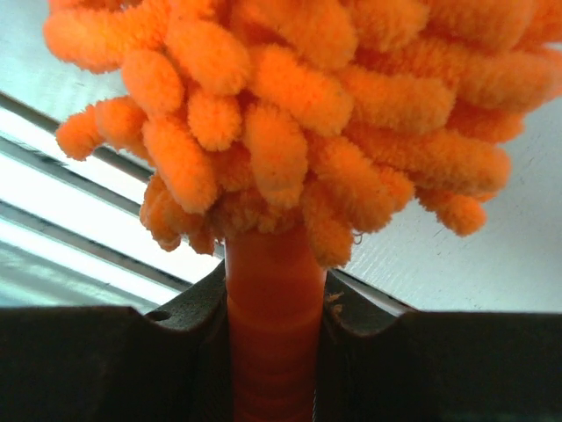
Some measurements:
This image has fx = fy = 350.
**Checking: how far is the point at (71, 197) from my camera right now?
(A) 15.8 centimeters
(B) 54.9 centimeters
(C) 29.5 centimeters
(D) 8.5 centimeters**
(A) 15.8 centimeters

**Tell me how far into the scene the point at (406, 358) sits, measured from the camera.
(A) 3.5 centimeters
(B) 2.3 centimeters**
(A) 3.5 centimeters

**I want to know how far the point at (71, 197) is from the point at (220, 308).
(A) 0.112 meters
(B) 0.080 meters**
(A) 0.112 meters

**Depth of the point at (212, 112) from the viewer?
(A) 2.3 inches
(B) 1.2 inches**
(A) 2.3 inches

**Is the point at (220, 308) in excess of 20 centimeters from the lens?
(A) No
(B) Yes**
(A) No

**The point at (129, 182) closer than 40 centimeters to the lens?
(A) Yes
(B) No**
(A) Yes

